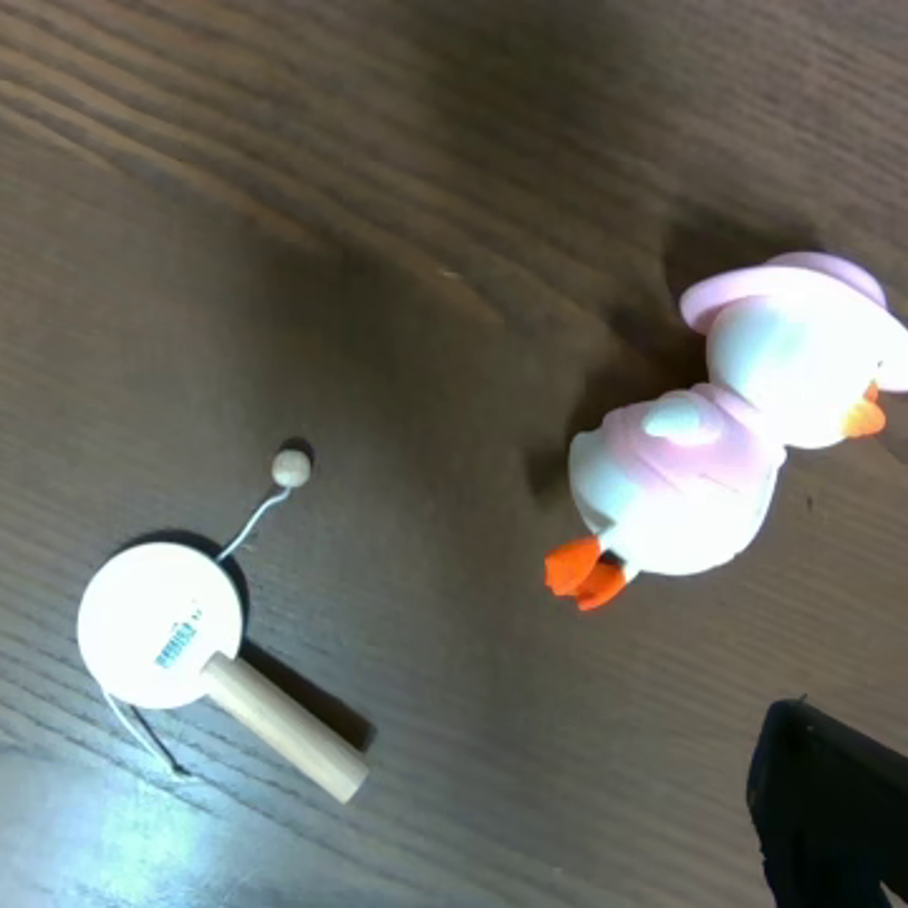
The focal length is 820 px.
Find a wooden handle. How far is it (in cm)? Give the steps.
Pixel: (250, 697)
Edge pixels: (209, 664), (359, 784)
Span in pixels = sqrt((359 - 209)**2 + (784 - 664)**2) = 192 px
True span ~ 5.8 cm
Depth = focal length * true span / span in pixels = 820 * 5.8 / 192 = 24.8 cm
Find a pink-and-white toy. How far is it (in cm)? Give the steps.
Pixel: (810, 349)
Edge pixels: (547, 565), (874, 280)
Span in pixels = sqrt((874 - 547)**2 + (565 - 280)**2) = 434 px
True span ~ 11.7 cm
Depth = focal length * true span / span in pixels = 820 * 11.7 / 434 = 22.1 cm
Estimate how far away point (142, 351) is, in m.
0.263
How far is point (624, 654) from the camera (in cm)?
26.9
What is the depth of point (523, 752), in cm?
26.6
